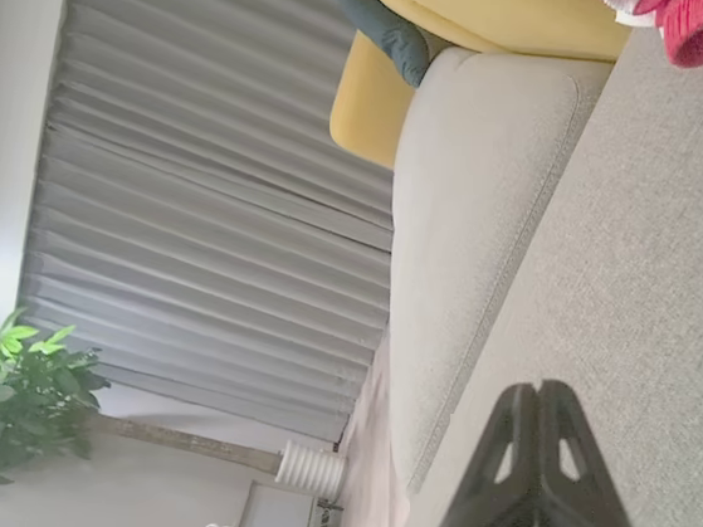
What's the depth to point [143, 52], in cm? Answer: Looks like 389.1 centimetres.
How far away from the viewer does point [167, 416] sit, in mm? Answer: 4239 millimetres from the camera.
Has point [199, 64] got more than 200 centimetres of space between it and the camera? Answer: Yes.
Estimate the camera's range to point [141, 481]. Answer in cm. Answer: Estimated at 362.7 centimetres.
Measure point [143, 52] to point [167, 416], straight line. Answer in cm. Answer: Around 210.8 centimetres, point to point.
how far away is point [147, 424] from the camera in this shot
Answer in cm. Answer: It's 394.9 centimetres away.
